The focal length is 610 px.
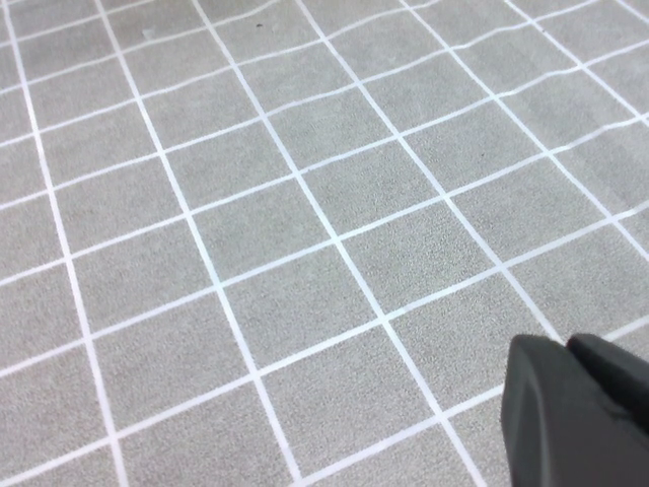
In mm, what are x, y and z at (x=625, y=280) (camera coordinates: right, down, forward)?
(107, 8, 218)

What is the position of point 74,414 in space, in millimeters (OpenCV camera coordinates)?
(-81, 52, 204)

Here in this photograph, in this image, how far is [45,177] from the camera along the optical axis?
0.877 ft

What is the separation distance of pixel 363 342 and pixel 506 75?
0.151m

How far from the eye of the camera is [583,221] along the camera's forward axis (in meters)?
0.233

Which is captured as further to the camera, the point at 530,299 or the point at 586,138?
the point at 586,138

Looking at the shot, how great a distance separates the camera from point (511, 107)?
0.891 feet

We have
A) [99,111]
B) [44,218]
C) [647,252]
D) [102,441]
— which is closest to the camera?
[102,441]

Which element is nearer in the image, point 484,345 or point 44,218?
point 484,345

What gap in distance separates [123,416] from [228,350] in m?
0.040

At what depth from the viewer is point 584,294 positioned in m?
0.215

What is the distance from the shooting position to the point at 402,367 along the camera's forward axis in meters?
0.205

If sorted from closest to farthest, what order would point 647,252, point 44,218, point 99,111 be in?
point 647,252, point 44,218, point 99,111

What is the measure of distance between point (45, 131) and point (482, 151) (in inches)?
7.70

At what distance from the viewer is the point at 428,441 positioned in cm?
19.0

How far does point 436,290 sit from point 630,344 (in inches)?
2.54

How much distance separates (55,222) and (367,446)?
0.155 m

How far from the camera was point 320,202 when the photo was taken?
0.248 meters

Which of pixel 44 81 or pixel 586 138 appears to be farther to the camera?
pixel 44 81

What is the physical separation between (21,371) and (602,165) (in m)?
0.232

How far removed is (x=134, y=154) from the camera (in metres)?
0.272

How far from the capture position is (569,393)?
0.288ft

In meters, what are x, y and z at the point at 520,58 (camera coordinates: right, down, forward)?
(0.093, -0.093, 0.290)
